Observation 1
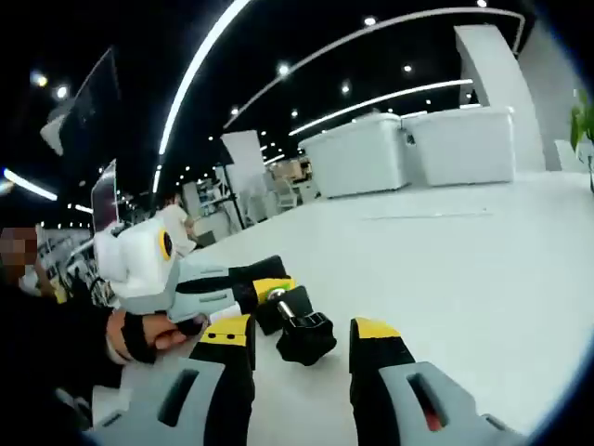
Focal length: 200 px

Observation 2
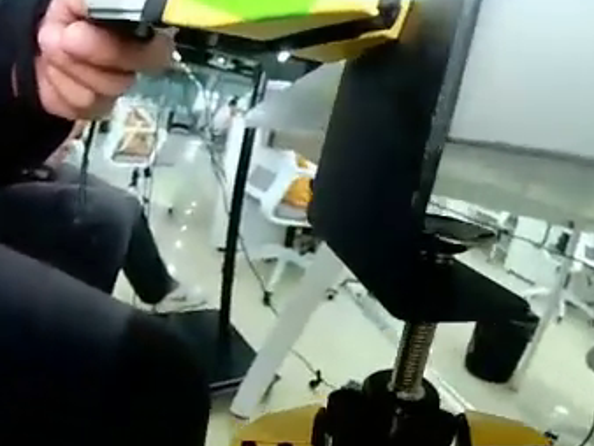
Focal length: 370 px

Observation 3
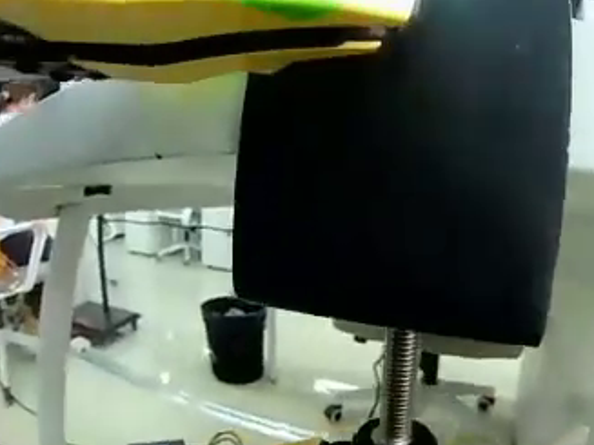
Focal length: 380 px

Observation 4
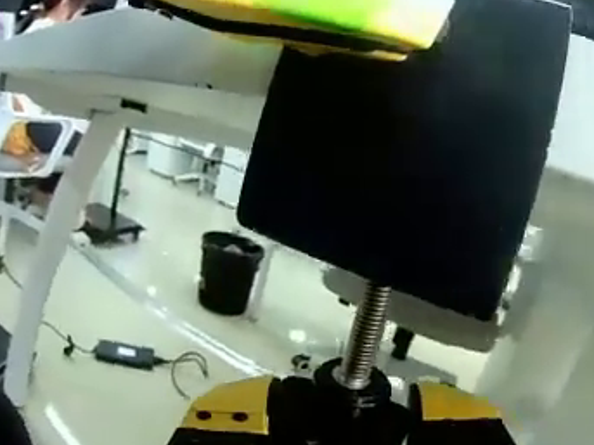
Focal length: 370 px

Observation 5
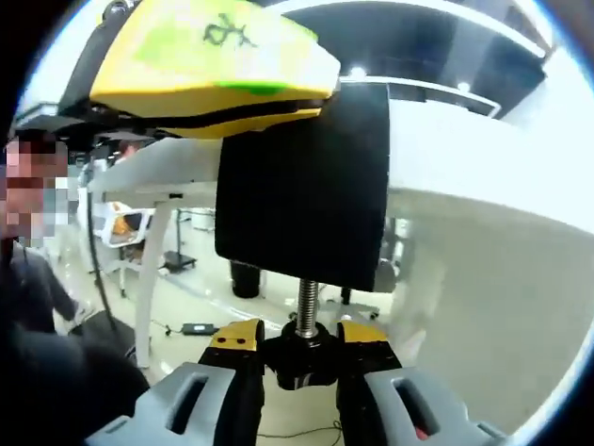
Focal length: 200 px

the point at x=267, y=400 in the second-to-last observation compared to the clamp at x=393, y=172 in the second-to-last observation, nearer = clamp at x=393, y=172 in the second-to-last observation
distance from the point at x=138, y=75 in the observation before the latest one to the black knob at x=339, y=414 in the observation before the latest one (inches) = 4
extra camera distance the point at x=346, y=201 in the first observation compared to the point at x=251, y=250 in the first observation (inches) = 11
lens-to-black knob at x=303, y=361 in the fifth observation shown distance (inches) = 3
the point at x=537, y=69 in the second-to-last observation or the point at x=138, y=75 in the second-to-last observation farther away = point at x=138, y=75 in the second-to-last observation
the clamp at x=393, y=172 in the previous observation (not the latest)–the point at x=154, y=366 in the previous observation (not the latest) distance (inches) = 45
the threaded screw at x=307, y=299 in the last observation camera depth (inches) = 3
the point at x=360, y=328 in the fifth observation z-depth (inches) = 3
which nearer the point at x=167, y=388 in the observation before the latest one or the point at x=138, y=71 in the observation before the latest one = point at x=138, y=71 in the observation before the latest one
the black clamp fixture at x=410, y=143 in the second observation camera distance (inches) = 2
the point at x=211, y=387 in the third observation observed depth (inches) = 53
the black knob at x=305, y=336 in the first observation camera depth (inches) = 4
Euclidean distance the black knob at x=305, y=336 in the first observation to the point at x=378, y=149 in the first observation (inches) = 26
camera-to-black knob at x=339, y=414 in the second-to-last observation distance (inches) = 3
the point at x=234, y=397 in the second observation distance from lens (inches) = 37
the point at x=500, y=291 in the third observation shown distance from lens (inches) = 2
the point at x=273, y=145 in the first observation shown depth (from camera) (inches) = 193
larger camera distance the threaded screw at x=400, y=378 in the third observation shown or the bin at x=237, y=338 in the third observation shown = bin
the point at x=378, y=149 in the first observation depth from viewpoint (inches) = 24
